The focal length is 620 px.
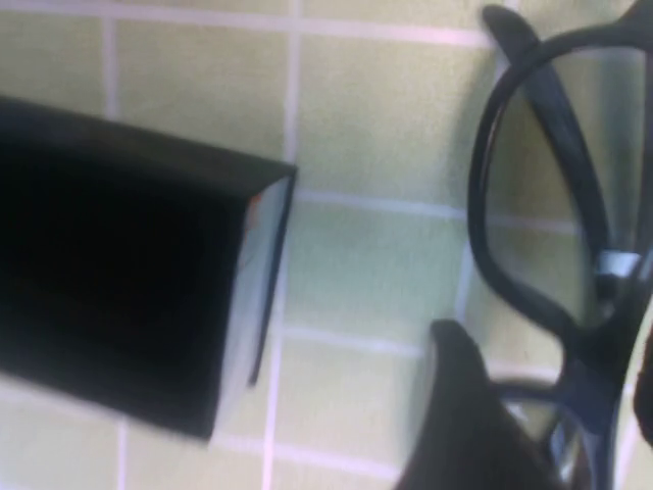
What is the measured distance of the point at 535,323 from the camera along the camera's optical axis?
0.500ft

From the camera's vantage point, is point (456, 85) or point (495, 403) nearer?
point (495, 403)

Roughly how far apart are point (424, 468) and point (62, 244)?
100mm

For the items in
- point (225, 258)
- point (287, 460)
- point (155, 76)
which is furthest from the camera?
point (287, 460)

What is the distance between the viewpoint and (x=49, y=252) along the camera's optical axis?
0.138 meters

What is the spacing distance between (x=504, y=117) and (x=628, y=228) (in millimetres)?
38

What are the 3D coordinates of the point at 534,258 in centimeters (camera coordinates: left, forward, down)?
(-5.0, 15.0, 0.0)

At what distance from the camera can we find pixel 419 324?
6.69 inches

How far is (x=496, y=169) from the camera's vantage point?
0.145m

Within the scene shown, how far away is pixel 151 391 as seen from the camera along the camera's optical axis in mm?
144

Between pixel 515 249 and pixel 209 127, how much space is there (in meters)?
0.081

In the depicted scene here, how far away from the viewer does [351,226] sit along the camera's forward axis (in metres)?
0.166

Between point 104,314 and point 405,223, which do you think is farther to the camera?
point 405,223

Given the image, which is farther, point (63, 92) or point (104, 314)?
point (63, 92)

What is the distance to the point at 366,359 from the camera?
0.178 meters

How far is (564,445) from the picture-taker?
164 mm

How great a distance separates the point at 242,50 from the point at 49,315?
76 mm

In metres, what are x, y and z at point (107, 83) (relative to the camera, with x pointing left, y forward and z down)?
(0.055, 0.157, -0.044)

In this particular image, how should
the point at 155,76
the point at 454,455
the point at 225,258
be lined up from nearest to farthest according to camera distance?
the point at 454,455
the point at 225,258
the point at 155,76

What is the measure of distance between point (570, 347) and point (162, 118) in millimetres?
115

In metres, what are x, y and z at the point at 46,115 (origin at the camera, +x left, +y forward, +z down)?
(0.070, 0.157, -0.036)

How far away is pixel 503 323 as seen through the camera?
0.539 feet
